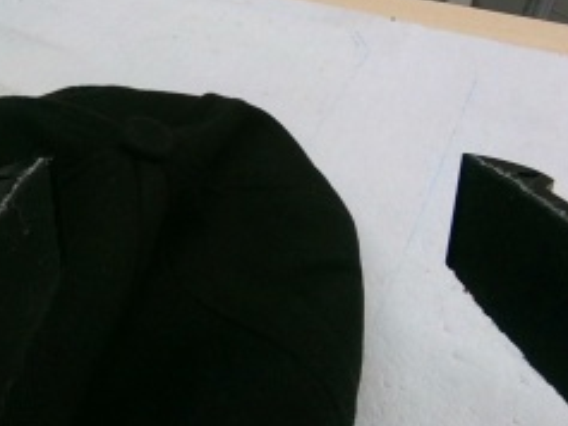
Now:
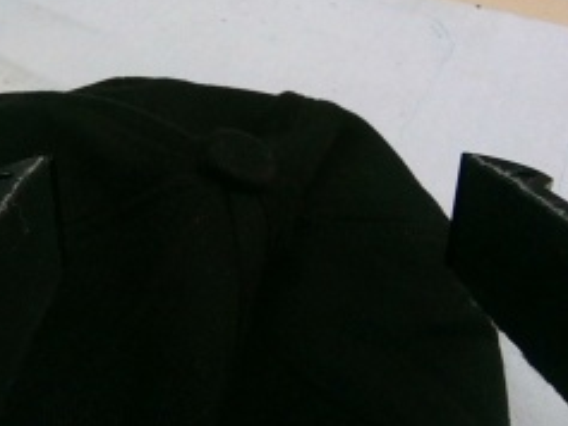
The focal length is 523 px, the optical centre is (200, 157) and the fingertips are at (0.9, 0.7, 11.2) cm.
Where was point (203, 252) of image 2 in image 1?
[118, 204]
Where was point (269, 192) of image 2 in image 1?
[169, 161]
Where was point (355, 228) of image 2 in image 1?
[252, 194]
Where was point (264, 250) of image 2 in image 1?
[165, 203]
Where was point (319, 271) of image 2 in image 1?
[220, 226]
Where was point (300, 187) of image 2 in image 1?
[203, 162]
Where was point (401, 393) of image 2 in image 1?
[276, 310]
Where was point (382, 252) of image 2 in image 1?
[272, 211]
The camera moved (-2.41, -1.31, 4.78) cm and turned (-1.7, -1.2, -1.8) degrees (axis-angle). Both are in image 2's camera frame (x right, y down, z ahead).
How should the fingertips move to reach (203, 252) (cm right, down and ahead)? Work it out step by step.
In image 1: (118, 204)
Lens distortion: small
Corrected for the turn = (118, 204) rotated by (1.7, 1.2, 1.8) degrees = (128, 186)
Parallax in x = 128 - 203 = -75 px
Pixels from centre = 128 - 200 = -72 px
Depth = (focal length * move right - pixels from centre * move ahead) / parallax = (523 * (-2.41) - (-72) * 4.78) / (-75) = (-1260.43 - (-344.16)) / (-75) = -916.27 / (-75) = 12.2 cm
Right of the camera = (x - centre x) * depth / focal length = (203 - 200) * 12.2 / 523 = 0.1 cm
Down from the camera = (y - centre y) * depth / focal length = (252 - 157) * 12.2 / 523 = 2.2 cm
From the fingertips = (right, down, depth) - fingertips = (0.1, 2.2, 12.2) - (0.9, 0.7, 11.2) = (-0.8, 1.5, 1.0) cm
Is that point where the fingertips would close? maybe
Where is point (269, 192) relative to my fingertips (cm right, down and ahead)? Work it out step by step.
In image 1: (169, 161)
Lens distortion: small
Corrected for the turn = (169, 161) rotated by (1.7, 1.2, 1.8) degrees = (180, 145)
Parallax in x = 180 - 269 = -89 px
Pixels from centre = 180 - 200 = -20 px
Depth = (focal length * move right - pixels from centre * move ahead) / parallax = (523 * (-2.41) - (-20) * 4.78) / (-89) = (-1260.43 - (-95.6)) / (-89) = -1164.83 / (-89) = 13.1 cm
Right of the camera = (x - centre x) * depth / focal length = (269 - 200) * 13.1 / 523 = 1.7 cm
Down from the camera = (y - centre y) * depth / focal length = (192 - 157) * 13.1 / 523 = 0.9 cm
From the fingertips = (right, down, depth) - fingertips = (1.7, 0.9, 13.1) - (0.9, 0.7, 11.2) = (0.8, 0.2, 1.9) cm
Is that point where the fingertips would close? no
